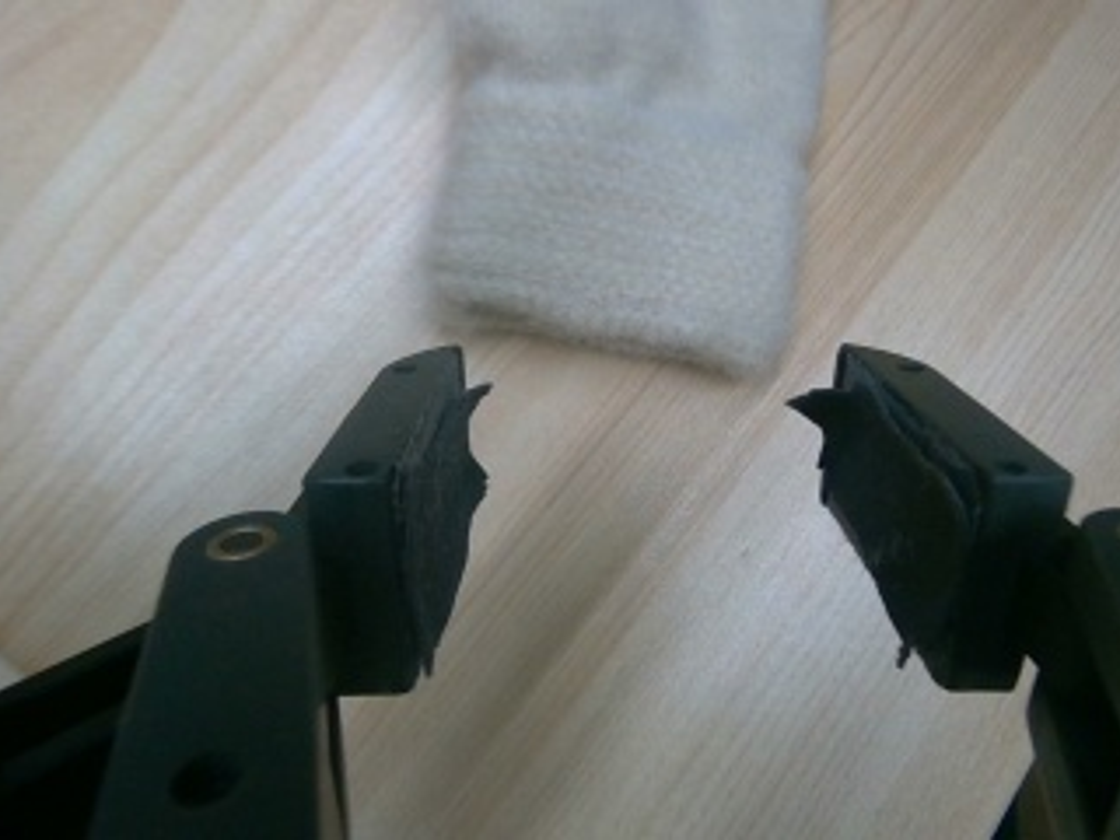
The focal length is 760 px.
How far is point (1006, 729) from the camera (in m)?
0.158
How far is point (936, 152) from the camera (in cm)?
18.8
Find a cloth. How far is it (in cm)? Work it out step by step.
Pixel: (617, 232)
Edge pixels: (454, 158), (802, 189)
Apparent size = sqrt((802 - 454)^2 + (189 - 158)^2) = 349 px
True size ≈ 7.8 cm
Distance from the camera = focal length * true size / apparent size = 760 * 7.8 / 349 = 17.0 cm
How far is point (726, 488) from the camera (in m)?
0.162
